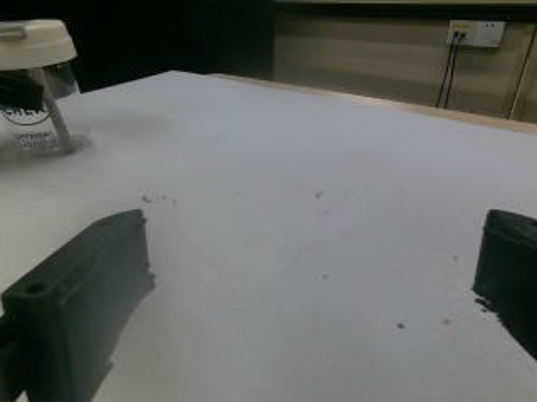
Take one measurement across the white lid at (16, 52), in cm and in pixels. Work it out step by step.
Actual size ≈ 3.6 cm
Edges: (15, 23), (17, 70)
Size in the image = √((17 - 15)² + (70 - 23)²) = 47 px
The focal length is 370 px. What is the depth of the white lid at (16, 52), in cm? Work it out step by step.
Distance from the camera = focal length · actual size / size in the image = 370 · 3.6 / 47 = 28.3 cm
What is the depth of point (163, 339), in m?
0.172
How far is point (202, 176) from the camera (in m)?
0.310
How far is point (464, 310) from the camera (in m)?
0.180
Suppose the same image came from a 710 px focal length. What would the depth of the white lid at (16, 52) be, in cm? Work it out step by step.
Distance from the camera = focal length · actual size / size in the image = 710 · 3.6 / 47 = 54.4 cm
